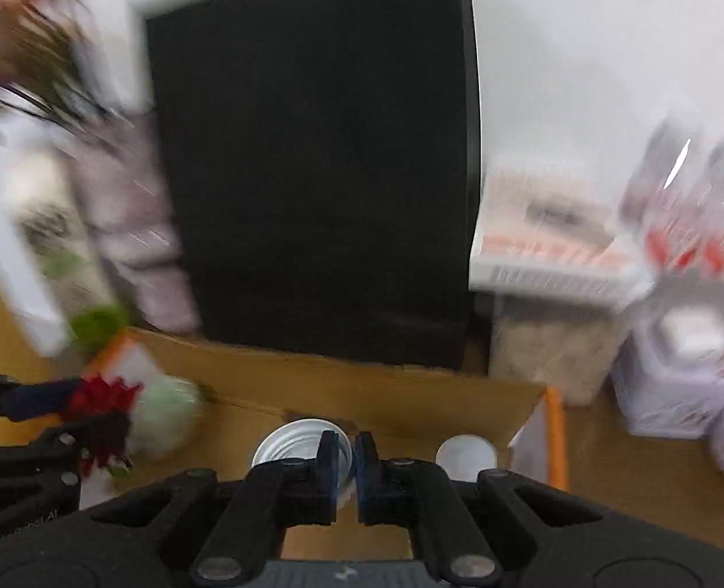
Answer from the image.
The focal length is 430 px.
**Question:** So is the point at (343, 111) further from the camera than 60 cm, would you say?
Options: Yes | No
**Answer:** No

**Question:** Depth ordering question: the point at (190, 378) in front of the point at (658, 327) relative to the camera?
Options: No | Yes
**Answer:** No

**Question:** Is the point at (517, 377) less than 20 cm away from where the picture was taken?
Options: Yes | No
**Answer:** No

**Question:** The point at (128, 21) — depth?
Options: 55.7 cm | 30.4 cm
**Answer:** 30.4 cm

